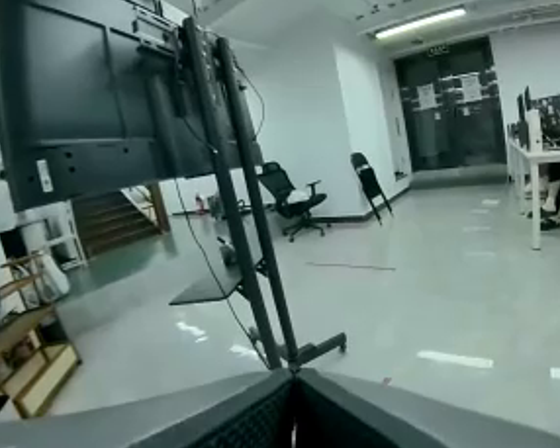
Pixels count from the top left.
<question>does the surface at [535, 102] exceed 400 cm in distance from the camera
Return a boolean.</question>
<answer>False</answer>
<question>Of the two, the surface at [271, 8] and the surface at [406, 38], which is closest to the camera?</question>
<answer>surface at [271, 8]</answer>
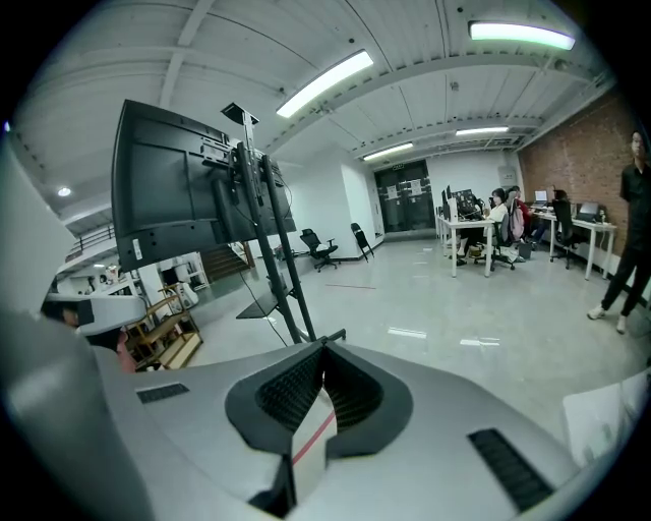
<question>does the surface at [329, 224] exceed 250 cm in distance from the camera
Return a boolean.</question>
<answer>True</answer>
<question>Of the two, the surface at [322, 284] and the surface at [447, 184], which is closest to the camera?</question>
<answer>surface at [322, 284]</answer>
